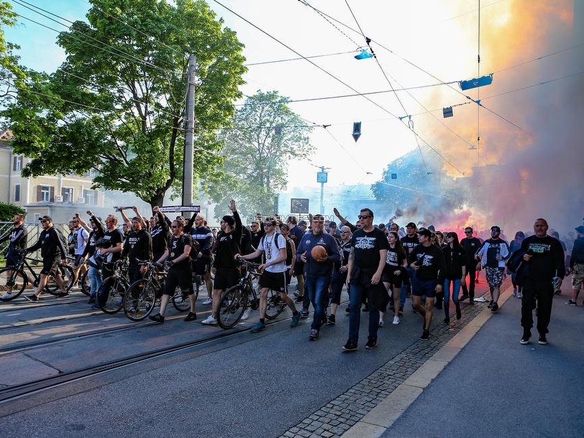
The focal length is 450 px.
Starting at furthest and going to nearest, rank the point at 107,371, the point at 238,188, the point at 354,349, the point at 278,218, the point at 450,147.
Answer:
the point at 238,188, the point at 450,147, the point at 278,218, the point at 354,349, the point at 107,371

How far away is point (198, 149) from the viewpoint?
2148 centimetres

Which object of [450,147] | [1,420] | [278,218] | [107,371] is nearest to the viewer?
[1,420]

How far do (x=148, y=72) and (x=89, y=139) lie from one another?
3.69m

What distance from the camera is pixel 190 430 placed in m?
3.52

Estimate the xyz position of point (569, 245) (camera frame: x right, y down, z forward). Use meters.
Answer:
(11.20, 1.09, 18.24)

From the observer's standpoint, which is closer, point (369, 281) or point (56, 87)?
point (369, 281)

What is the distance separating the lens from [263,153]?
42840mm

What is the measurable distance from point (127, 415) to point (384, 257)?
359 centimetres

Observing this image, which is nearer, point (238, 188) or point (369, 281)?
point (369, 281)

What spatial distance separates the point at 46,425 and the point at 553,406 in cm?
438

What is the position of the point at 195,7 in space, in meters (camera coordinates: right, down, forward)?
(-4.26, -9.36, 19.93)

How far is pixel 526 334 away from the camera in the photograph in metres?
6.59

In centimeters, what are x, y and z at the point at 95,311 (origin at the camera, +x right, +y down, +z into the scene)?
(-361, 169, 827)

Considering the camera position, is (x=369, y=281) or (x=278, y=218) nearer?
(x=369, y=281)

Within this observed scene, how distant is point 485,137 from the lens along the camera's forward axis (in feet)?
81.1

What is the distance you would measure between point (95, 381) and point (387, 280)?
4910 millimetres

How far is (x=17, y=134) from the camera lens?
51.0ft

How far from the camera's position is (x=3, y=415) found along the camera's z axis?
3.69 m

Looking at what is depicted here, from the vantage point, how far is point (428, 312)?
691 cm

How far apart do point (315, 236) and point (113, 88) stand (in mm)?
15378

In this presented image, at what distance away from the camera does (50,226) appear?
951 cm

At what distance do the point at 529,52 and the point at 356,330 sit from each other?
64.0 ft
